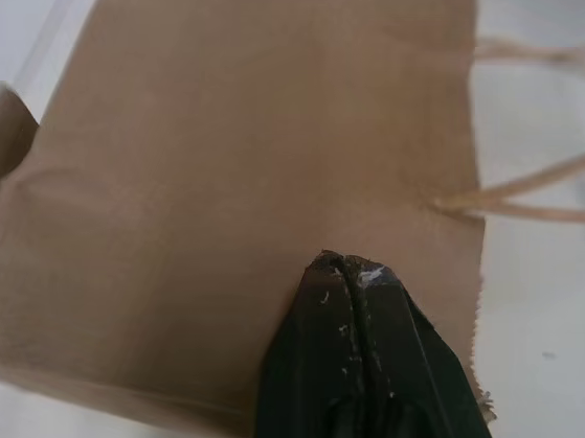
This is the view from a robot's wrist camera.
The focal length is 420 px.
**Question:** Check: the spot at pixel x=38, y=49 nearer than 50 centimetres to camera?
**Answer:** yes

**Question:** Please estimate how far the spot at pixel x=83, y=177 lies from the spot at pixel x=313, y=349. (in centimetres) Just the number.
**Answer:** 7.3

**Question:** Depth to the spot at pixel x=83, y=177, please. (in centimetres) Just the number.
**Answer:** 10.2

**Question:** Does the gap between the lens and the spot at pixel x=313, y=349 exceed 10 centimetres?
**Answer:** no

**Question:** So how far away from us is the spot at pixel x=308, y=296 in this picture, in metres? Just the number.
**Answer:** 0.074

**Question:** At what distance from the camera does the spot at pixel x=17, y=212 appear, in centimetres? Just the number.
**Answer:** 9.3

